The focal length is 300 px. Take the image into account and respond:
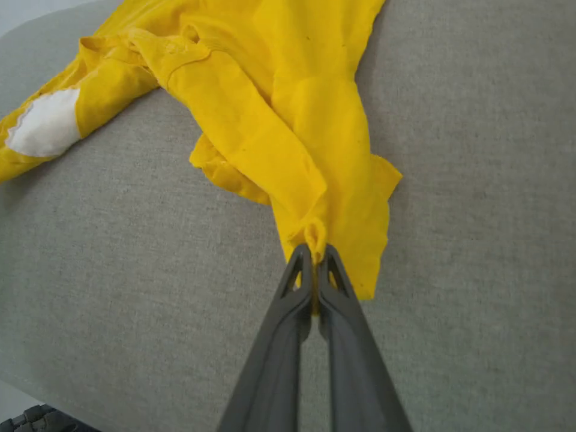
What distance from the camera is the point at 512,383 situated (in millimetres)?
123

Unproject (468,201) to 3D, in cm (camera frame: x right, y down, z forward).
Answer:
(9.7, -0.8, 15.0)

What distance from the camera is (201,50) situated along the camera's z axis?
21.8 centimetres

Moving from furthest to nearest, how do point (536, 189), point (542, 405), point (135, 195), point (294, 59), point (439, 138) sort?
point (135, 195) > point (294, 59) > point (439, 138) > point (536, 189) > point (542, 405)

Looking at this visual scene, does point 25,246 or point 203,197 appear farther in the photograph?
point 25,246

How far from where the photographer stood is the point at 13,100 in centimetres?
34.4

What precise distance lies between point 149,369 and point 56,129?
206mm

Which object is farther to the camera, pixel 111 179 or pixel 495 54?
pixel 111 179

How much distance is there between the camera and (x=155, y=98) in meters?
0.260

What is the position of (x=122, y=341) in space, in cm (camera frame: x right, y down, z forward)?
(-10.7, 8.1, 20.0)

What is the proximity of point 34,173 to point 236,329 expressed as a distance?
0.787 feet

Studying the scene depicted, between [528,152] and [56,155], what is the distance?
1.150 ft

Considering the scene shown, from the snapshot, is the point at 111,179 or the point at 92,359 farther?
the point at 111,179

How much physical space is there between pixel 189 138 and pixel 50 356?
7.30 inches

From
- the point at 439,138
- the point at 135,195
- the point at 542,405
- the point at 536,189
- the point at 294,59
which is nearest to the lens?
the point at 542,405

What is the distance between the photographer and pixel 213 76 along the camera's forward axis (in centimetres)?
21.0

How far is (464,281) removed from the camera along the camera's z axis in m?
0.140

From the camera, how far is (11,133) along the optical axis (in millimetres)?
259

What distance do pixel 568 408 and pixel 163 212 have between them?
0.247 meters

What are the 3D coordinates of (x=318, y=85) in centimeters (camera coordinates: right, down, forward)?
(1.8, -7.8, 17.6)

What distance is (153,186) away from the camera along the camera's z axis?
0.733 feet

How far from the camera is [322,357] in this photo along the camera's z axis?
0.156 m

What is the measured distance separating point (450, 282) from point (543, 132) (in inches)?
4.01
